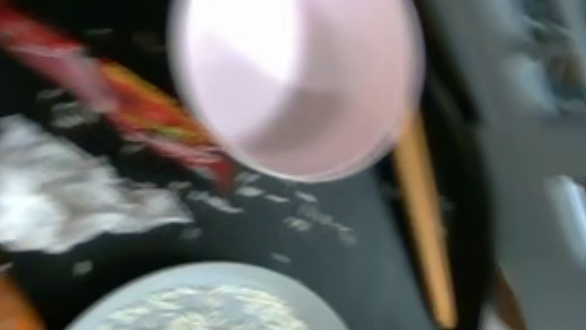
Is it the spot at (507, 227) or the spot at (174, 210) that's closer to the camera?
the spot at (174, 210)
Under 20 cm from the camera, the spot at (304, 74)?
no
So how far away from us is the spot at (389, 174) in this picture?
36.0 cm
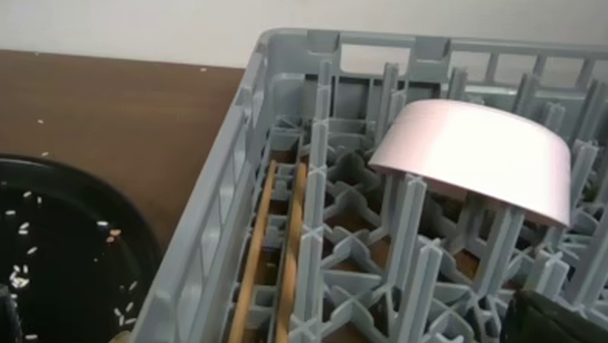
Is it the spot at (51, 232) or the spot at (500, 36) that's closer to the camera?
the spot at (51, 232)
Under 20 cm from the camera, the spot at (583, 266)?
no
So how far away from us is the spot at (236, 30) in this picture?
60.5 cm
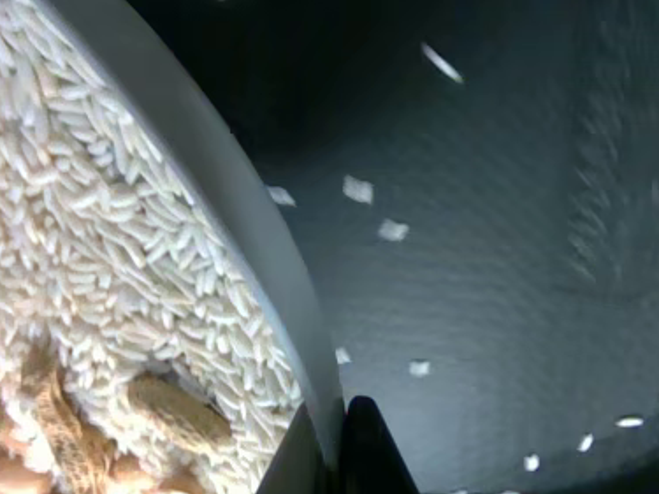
Is it the spot at (433, 69) or the spot at (645, 415) that's closer to the camera?
the spot at (433, 69)
Under 23 cm from the camera, the spot at (334, 203)?
yes
So how far away from us is the spot at (601, 361) in this picture?
16.5 cm
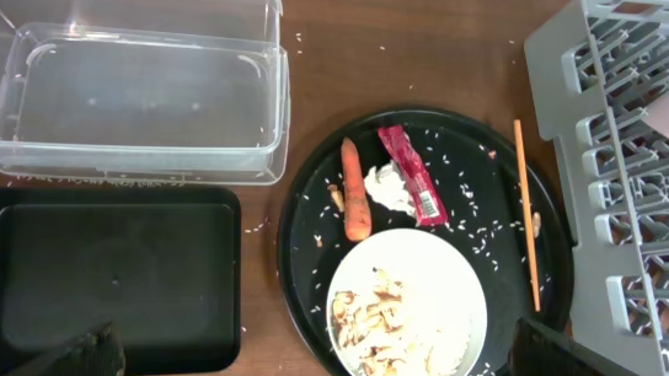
Is it the spot at (32, 290) or the spot at (309, 31) that's closer to the camera?
the spot at (32, 290)
Under 17 cm from the camera, the spot at (128, 318)?
no
So how far away from us is the spot at (483, 213) in this picture?
51.4 cm
